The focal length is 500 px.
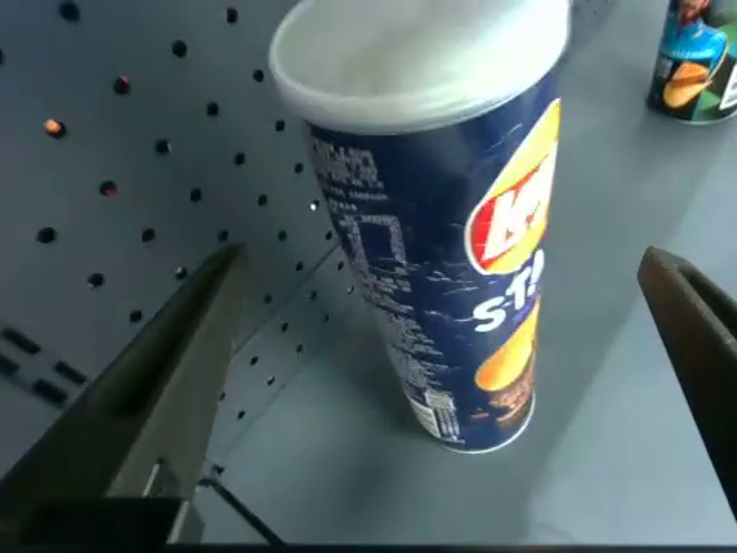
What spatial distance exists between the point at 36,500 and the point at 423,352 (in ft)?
0.416

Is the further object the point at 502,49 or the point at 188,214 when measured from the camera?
the point at 188,214

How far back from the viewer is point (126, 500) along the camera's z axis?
2.70 inches

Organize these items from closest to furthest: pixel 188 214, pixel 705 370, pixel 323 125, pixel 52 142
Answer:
pixel 705 370 → pixel 323 125 → pixel 52 142 → pixel 188 214

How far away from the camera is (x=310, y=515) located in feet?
0.850

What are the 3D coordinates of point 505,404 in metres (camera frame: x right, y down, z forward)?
(0.060, 0.056, 0.213)

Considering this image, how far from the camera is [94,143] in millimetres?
189

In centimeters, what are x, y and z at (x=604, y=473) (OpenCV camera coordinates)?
(11.3, 9.5, 23.0)

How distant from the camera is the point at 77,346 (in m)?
0.213

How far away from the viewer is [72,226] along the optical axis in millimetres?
195

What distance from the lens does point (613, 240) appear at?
315mm

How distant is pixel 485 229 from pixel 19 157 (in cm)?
15.4

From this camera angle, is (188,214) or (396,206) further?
(188,214)

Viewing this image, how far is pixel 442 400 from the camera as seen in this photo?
0.677 ft

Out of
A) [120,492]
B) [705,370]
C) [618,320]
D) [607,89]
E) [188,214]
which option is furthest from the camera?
[607,89]

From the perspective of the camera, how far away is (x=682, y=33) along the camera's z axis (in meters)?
0.317

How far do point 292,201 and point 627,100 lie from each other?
12.20 inches

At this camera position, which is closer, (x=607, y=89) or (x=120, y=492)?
(x=120, y=492)

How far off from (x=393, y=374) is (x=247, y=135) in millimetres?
154

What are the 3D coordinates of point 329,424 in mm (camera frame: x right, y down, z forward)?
(-21, 85, 287)

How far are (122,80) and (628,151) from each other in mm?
335

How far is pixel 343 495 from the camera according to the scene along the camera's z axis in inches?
10.26

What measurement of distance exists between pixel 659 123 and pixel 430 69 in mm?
350
